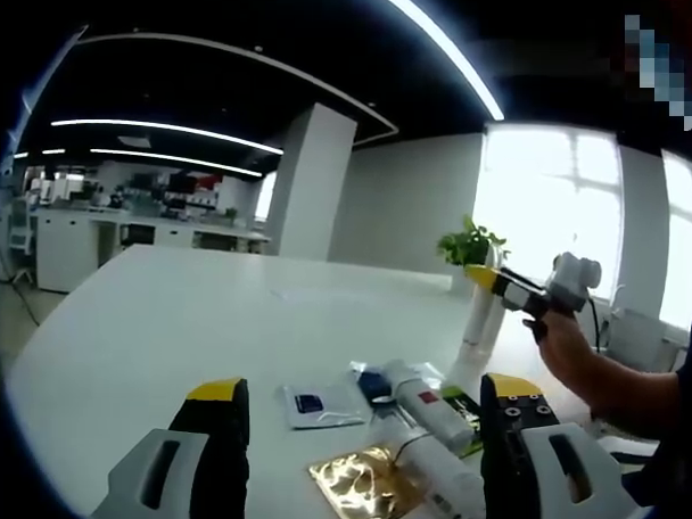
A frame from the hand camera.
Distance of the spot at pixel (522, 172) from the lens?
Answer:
around 1956 millimetres
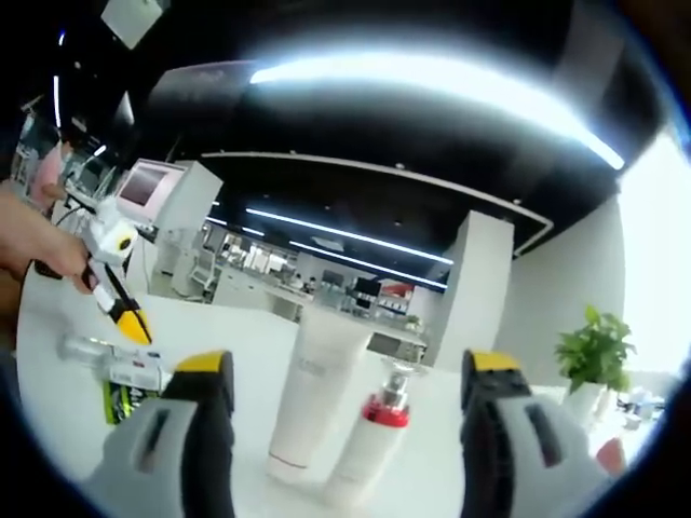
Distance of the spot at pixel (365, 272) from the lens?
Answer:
around 4698 millimetres
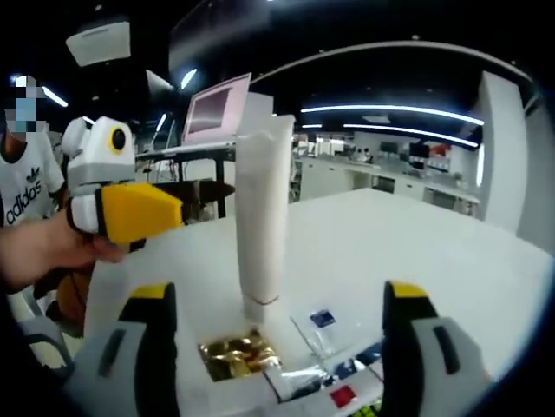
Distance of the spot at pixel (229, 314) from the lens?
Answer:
around 168 millimetres
